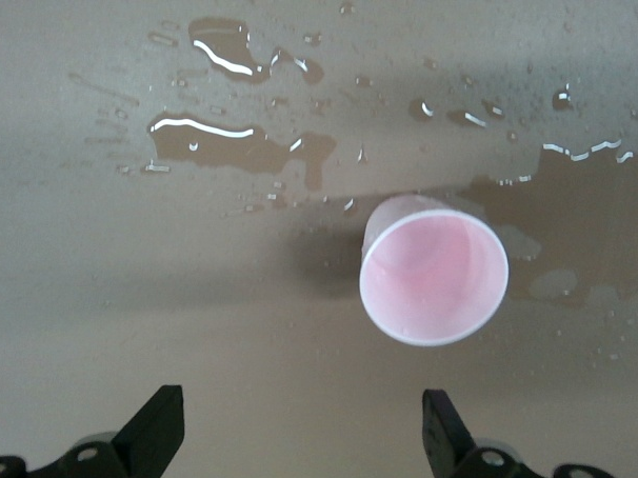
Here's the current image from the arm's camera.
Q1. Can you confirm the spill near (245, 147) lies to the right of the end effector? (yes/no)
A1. No

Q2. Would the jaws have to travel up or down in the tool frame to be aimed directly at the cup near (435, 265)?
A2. up

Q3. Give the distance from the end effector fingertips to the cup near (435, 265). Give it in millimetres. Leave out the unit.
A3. 156

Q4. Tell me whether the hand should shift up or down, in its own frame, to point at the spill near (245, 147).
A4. up

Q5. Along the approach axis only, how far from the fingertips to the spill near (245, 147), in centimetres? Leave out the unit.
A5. 12

